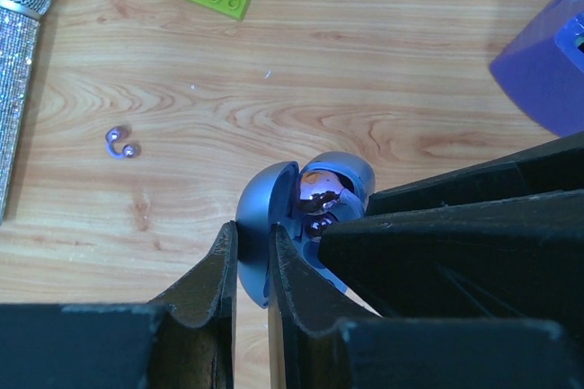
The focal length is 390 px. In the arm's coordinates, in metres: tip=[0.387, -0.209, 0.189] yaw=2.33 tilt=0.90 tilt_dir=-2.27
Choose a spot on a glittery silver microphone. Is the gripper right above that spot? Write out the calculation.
Glittery silver microphone: pixel (22, 9)
Spot straight below the gripper: (283, 211)
Offset right in the image ≈ -0.211 m
Offset up in the image ≈ 0.160 m
Image right, in the arm's axes = (cos(yaw), sin(yaw)) = (cos(2.33), sin(2.33)) = (-0.688, 0.725)
Image up, in the arm's axes = (-sin(yaw), cos(yaw)) = (-0.725, -0.688)
Move = offset right × image right + offset up × image up = -0.211 × (-0.688, 0.725) + 0.160 × (-0.725, -0.688) = (0.029, -0.263) m
Goal = tip + move = (0.387, -0.209) + (0.029, -0.263) = (0.416, -0.472) m
Length of the move = √(0.029² + (-0.263)²) = 0.265 m
Lined up (within 0.02 m)? 0.265 ≥ 0.02, so no
